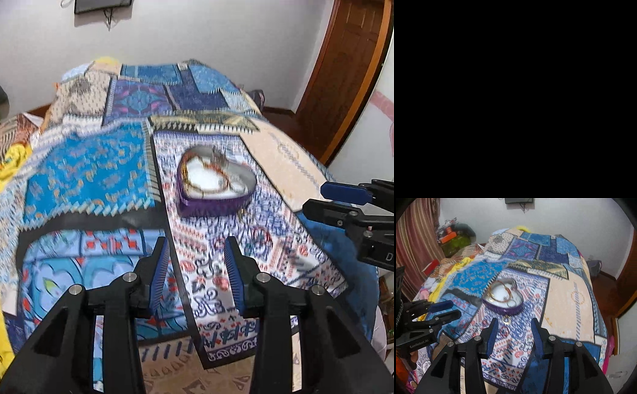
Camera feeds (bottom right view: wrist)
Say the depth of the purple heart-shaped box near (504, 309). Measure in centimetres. That's 20.1 centimetres.
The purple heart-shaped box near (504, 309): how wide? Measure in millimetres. Looks like 98 millimetres.
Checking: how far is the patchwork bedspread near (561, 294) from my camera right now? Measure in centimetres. The depth is 25.6 centimetres.
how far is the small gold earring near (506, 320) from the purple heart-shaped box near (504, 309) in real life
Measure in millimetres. It comes to 30 millimetres.
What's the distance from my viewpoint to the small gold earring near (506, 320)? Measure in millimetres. Maybe 209 millimetres.
